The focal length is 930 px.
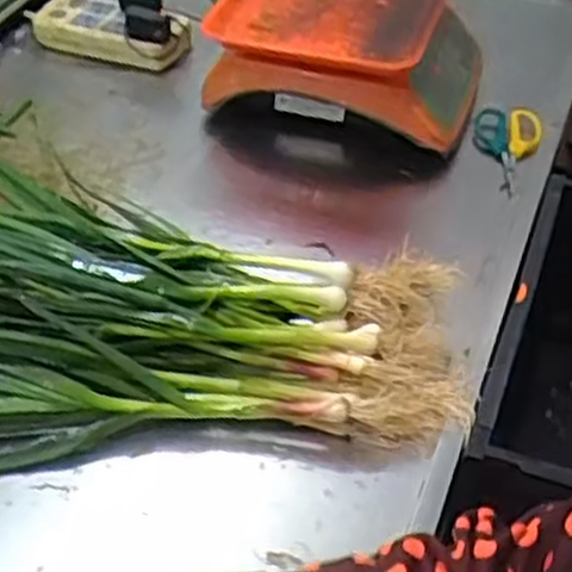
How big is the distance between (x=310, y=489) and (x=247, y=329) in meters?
0.14

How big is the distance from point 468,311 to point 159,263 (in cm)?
27.9

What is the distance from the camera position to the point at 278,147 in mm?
1082

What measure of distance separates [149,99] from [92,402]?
542 millimetres

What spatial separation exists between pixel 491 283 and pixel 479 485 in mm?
246

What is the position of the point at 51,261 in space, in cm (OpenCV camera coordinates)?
(-19.1, -1.9, 77.2)

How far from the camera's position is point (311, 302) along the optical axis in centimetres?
80.4

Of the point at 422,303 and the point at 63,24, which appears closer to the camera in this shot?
the point at 422,303

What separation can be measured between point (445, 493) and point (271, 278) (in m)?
0.25

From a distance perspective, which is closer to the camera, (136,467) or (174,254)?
(136,467)

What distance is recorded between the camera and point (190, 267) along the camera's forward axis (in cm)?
81.5

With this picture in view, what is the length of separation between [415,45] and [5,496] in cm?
68.9

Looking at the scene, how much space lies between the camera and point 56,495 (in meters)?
0.71

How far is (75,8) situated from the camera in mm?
1192

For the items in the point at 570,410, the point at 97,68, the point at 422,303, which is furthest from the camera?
the point at 97,68

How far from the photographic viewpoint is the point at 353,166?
1.06m

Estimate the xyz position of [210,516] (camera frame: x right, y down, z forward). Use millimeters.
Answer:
(-58, 175, 696)

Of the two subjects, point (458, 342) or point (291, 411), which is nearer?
point (291, 411)

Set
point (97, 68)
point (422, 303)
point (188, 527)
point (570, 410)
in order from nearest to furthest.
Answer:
point (188, 527)
point (422, 303)
point (570, 410)
point (97, 68)

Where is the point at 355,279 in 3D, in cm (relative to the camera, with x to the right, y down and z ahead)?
(6.0, -0.5, 79.6)

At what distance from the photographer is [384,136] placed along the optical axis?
1.02 metres

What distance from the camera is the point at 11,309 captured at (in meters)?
0.75

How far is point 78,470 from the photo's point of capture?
28.39 inches
